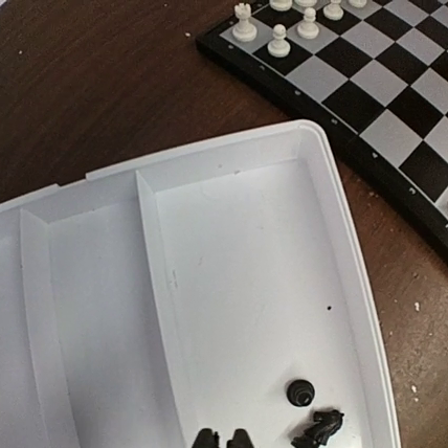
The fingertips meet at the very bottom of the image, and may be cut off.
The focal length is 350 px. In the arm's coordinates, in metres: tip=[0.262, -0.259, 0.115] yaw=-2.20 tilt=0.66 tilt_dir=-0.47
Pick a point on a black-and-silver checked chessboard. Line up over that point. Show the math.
Black-and-silver checked chessboard: pixel (411, 84)
Going straight down, the gripper lands at: (244, 394)
Offset right in the image ≈ 0.122 m
Offset up in the image ≈ 0.199 m
Image right, in the arm's axes = (cos(yaw), sin(yaw)) = (cos(-2.20), sin(-2.20)) = (-0.589, -0.808)
Image up, in the arm's axes = (-sin(yaw), cos(yaw)) = (0.808, -0.589)
Move = offset right × image right + offset up × image up = 0.122 × (-0.589, -0.808) + 0.199 × (0.808, -0.589) = (0.089, -0.216) m
Target = tip + move = (0.262, -0.259) + (0.089, -0.216) = (0.351, -0.475) m
Length of the move = √(0.089² + (-0.216)²) = 0.234 m
Lined up to begin with (within 0.02 m)? 0.234 ≥ 0.02, so no
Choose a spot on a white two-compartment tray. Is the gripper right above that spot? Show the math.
White two-compartment tray: pixel (116, 313)
Going straight down, the gripper lands at: (244, 394)
Offset right in the image ≈ -0.078 m
Offset up in the image ≈ 0.046 m
Image right, in the arm's axes = (cos(yaw), sin(yaw)) = (cos(-2.20), sin(-2.20)) = (-0.589, -0.808)
Image up, in the arm's axes = (-sin(yaw), cos(yaw)) = (0.808, -0.589)
Move = offset right × image right + offset up × image up = -0.078 × (-0.589, -0.808) + 0.046 × (0.808, -0.589) = (0.083, 0.036) m
Target = tip + move = (0.262, -0.259) + (0.083, 0.036) = (0.345, -0.223) m
Length of the move = √(0.083² + 0.036²) = 0.090 m
Lined up (within 0.02 m)? 0.090 ≥ 0.02, so no
